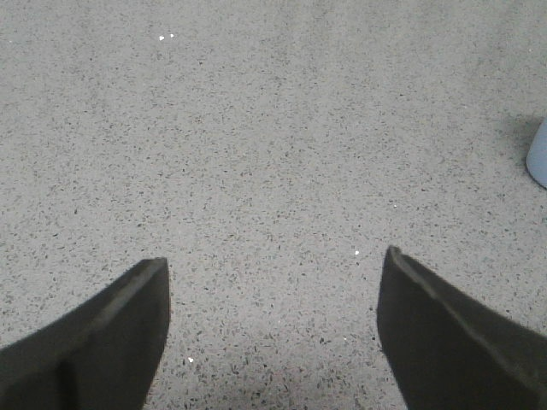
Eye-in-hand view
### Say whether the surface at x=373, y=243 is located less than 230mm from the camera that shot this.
no

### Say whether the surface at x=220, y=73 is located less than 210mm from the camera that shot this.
no

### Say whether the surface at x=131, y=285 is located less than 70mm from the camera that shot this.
no

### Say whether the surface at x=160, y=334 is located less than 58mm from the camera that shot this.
no

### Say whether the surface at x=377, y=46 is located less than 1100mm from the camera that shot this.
yes

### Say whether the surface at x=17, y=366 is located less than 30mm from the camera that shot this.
no

